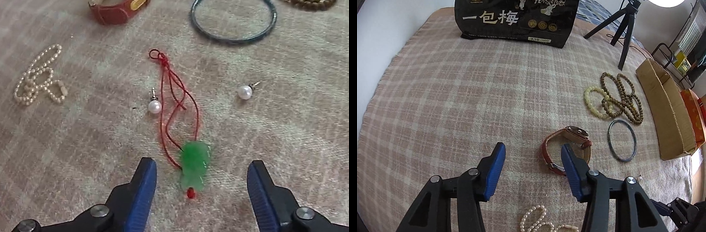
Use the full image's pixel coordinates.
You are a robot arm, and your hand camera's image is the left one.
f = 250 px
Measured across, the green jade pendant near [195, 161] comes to 0.6 inches.
